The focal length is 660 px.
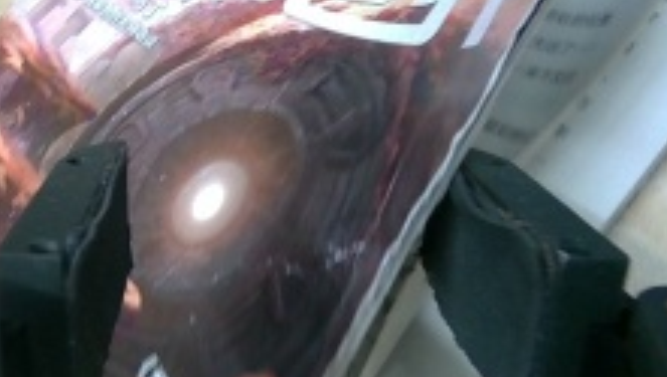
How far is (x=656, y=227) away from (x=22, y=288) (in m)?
0.12

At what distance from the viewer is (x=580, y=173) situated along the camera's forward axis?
0.14 m

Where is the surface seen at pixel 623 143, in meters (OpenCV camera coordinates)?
(0.056, -0.009, 0.140)

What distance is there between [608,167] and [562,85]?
0.063 ft

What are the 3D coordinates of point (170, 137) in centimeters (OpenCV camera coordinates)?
(-4.2, -1.3, 16.5)

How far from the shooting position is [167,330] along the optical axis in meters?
0.13

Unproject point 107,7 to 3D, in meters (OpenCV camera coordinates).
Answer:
(-0.072, -0.058, 0.197)

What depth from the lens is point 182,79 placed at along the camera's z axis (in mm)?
172

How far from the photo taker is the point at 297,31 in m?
0.16

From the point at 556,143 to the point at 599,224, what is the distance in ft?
0.06

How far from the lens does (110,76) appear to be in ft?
0.61

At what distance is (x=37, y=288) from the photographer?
6.6 centimetres

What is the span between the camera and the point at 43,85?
193mm

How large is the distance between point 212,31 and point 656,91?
10.5 cm

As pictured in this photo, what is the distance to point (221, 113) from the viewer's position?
161 millimetres

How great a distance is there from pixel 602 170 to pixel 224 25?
0.321ft

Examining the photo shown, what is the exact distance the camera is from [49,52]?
0.20 metres
